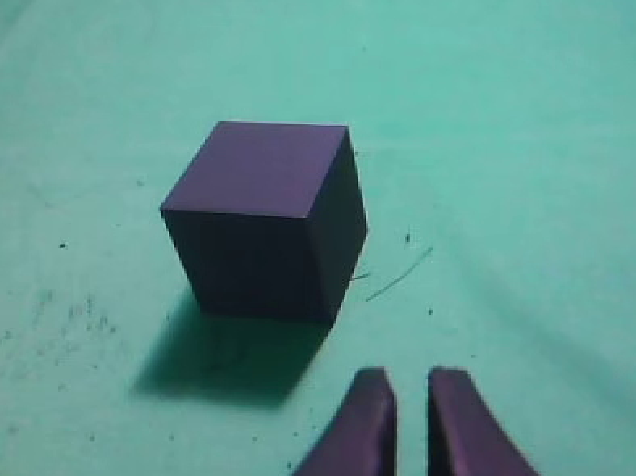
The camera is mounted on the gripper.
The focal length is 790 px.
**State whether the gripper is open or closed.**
Slightly open

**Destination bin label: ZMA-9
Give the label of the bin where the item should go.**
ZMA-9

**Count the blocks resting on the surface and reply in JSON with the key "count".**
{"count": 1}

**how much further does the gripper need to advance to be level with the cube block at (265, 217)**
0.151 m

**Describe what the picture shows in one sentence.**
A dark purple, nearly black cube sits on a marked green surface, with the tips of two gripper fingers visible at the bottom edge.

**Operator question: is the cube block at (265, 217) to the gripper's left in this view?**
yes

